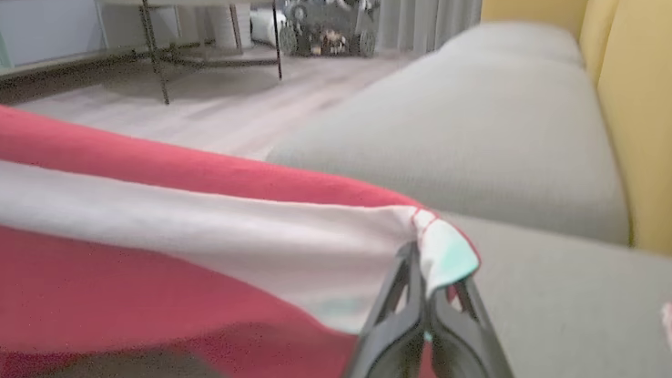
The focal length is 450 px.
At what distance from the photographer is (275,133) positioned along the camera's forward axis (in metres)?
1.856

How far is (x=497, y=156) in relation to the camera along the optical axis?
638 mm

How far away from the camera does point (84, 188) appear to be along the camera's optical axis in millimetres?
149

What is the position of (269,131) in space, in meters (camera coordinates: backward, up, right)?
(-1.878, 0.224, -0.254)

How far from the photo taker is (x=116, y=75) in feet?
9.064

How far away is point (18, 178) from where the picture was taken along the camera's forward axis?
156mm

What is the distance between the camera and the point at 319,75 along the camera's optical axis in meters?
2.829

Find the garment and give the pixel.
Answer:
[67, 219]

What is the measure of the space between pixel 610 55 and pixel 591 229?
845 millimetres

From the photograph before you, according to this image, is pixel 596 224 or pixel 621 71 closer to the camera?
pixel 596 224

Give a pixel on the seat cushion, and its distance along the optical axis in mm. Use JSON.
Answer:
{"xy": [587, 330], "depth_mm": 270}

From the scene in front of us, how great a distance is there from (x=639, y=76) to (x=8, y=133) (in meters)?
0.879

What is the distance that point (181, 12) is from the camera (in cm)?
316.9

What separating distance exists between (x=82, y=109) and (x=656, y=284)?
91.29 inches

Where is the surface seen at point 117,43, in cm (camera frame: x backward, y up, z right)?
(-265.0, 76.0, -112.8)

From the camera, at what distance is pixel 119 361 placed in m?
0.283

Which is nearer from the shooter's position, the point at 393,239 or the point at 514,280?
the point at 393,239

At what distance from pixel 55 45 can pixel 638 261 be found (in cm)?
263.7

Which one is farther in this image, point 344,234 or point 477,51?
point 477,51
